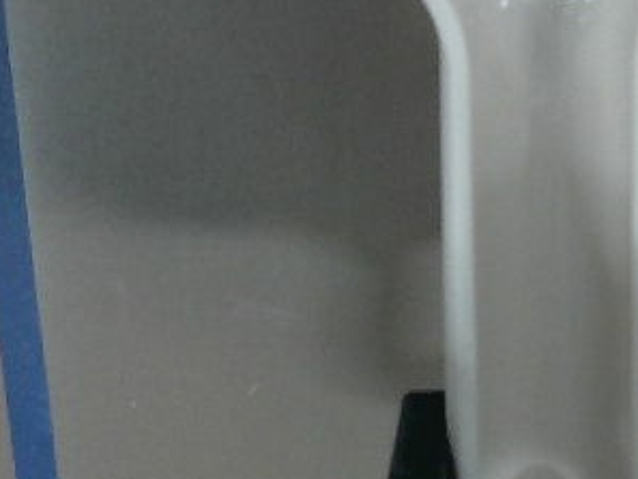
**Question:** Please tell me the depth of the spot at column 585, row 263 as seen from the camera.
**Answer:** 15.7 cm.

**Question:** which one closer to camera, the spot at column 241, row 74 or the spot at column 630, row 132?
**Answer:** The spot at column 630, row 132.

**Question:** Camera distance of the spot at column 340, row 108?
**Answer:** 21.1 cm.

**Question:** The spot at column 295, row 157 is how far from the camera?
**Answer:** 21.6 cm.

